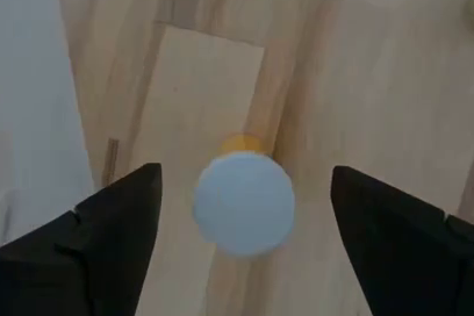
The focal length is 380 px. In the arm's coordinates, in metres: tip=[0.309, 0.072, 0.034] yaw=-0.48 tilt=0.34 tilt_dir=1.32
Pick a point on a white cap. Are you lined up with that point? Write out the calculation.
White cap: pixel (244, 196)
Where the gripper would land: (254, 186)
Error right in the picture ≈ -0.004 m
Error up in the picture ≈ 0.000 m
Picture right, in the arm's axes = (cos(yaw), sin(yaw)) = (cos(-0.48), sin(-0.48)) = (0.887, -0.462)
Picture up, in the arm's axes = (-sin(yaw), cos(yaw)) = (0.462, 0.887)
Move = error right · picture right + error up · picture up = -0.004 · (0.887, -0.462) + 0.000 · (0.462, 0.887) = (-0.004, 0.002) m
New position = tip + move = (0.309, 0.072) + (-0.004, 0.002) = (0.305, 0.074) m
Length of the move = √((-0.004)² + 0.002²) = 0.004 m
Lined up (within 0.02 m)? 0.004 < 0.02, so yes
